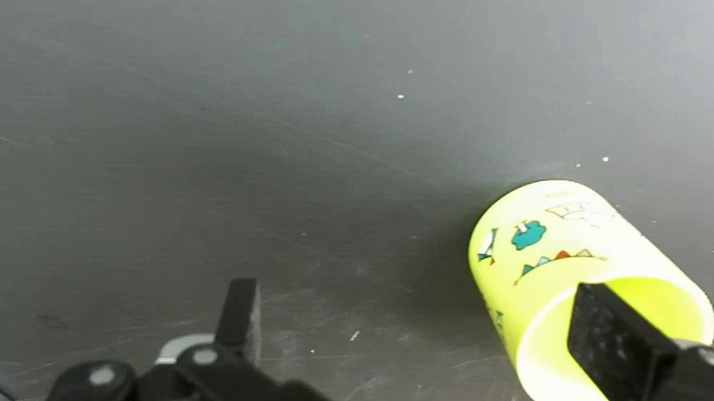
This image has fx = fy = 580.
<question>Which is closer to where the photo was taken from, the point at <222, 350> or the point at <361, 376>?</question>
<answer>point at <222, 350></answer>
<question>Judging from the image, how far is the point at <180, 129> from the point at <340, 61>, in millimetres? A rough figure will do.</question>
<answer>93</answer>
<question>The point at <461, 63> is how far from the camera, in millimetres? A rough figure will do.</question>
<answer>310</answer>
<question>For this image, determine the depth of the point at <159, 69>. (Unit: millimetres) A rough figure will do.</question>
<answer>295</answer>
